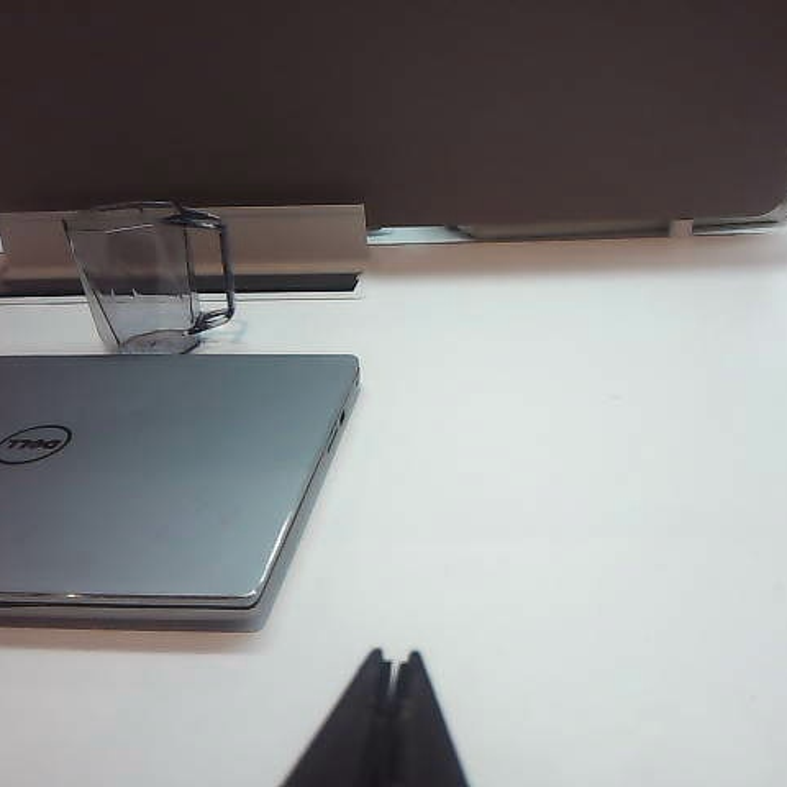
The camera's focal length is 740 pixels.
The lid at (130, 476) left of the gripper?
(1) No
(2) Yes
2
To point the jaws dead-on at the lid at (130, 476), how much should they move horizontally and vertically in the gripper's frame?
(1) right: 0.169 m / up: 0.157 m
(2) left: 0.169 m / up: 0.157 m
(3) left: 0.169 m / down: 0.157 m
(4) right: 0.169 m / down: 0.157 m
3
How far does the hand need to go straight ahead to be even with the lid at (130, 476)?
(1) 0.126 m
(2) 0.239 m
2
